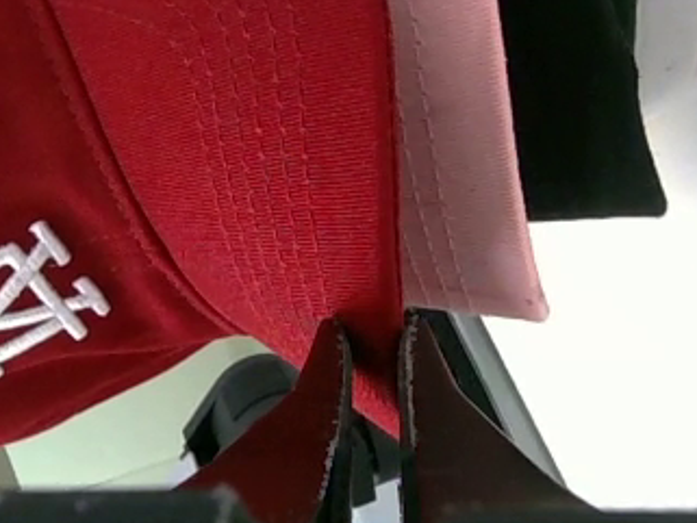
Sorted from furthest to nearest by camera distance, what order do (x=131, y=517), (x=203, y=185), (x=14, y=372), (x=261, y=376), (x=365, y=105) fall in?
(x=261, y=376)
(x=14, y=372)
(x=203, y=185)
(x=365, y=105)
(x=131, y=517)

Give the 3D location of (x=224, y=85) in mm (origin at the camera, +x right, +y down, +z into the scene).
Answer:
(-23, -33, 158)

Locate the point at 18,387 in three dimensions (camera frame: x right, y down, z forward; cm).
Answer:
(-8.0, 3.0, 21.0)

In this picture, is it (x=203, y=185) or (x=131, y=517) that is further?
(x=203, y=185)

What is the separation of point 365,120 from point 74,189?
3.08 inches

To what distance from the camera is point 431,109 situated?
0.500ft

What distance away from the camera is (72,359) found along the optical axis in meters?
0.21

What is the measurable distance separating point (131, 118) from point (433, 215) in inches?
2.54

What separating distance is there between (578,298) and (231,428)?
221 mm

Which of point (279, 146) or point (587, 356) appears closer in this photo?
point (279, 146)

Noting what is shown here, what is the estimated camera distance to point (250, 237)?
16.6cm

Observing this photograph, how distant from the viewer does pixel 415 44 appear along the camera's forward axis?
14.9 cm

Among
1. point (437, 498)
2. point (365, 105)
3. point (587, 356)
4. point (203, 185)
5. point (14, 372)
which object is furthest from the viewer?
point (587, 356)

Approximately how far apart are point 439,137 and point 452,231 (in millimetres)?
18

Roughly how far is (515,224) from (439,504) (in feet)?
0.29

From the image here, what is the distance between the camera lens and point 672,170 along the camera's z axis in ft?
0.92

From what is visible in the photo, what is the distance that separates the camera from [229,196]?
0.17 meters

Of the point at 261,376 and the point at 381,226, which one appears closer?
the point at 381,226

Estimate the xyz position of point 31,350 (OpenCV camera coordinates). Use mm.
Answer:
(-75, 20, 204)

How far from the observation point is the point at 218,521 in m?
0.04

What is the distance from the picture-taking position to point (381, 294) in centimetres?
14.9

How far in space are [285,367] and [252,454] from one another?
1.353 feet

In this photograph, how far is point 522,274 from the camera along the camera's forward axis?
6.06 inches
